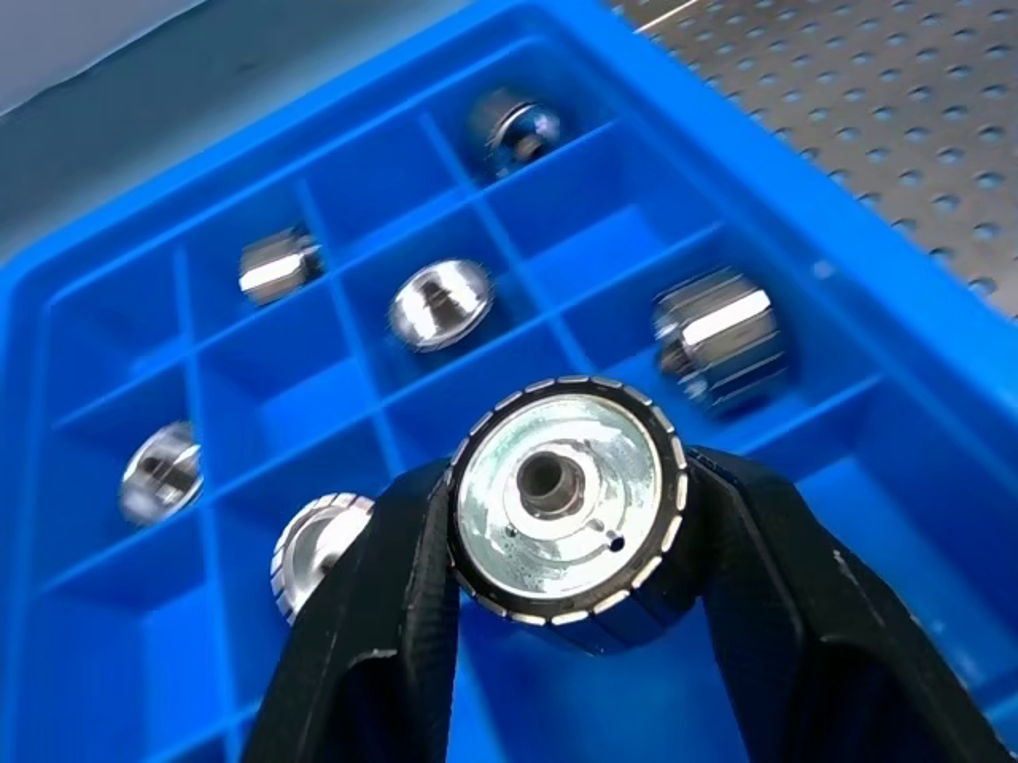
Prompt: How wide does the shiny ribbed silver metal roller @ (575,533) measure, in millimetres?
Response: About 35 millimetres

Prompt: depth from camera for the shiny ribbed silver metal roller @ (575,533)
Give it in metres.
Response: About 0.091 metres

